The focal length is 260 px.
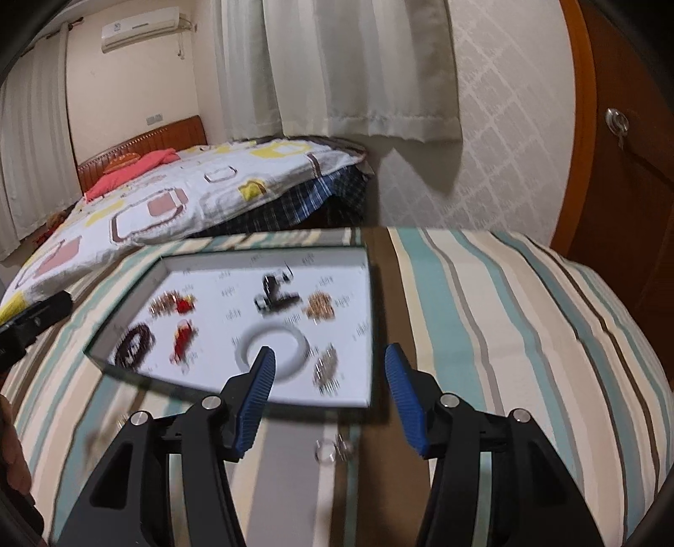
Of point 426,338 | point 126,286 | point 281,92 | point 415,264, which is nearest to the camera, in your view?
point 426,338

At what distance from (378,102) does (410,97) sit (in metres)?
0.174

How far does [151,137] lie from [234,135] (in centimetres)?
129.1

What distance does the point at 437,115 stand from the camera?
55.3cm

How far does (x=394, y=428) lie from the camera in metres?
0.172

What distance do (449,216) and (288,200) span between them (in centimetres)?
54.9

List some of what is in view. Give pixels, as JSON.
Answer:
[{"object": "wooden door", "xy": [624, 168]}, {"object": "shallow white box tray", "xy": [362, 379]}, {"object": "white bangle", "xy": [274, 347]}, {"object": "dark bead bracelet", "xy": [134, 344]}]

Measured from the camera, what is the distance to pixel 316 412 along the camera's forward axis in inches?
7.47

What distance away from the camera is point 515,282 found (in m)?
0.281

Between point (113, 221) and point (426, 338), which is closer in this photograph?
point (426, 338)

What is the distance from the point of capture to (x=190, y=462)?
0.154 ft

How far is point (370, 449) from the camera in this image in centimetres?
16.2

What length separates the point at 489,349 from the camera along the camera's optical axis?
0.702 ft

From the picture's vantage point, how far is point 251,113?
1.075 meters

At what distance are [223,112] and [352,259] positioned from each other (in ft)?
5.759

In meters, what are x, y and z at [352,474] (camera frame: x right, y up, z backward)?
(0.017, -0.131, -0.148)

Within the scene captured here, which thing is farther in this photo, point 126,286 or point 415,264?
point 126,286

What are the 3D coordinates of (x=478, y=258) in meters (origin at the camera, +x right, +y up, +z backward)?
(0.219, 0.044, -0.330)
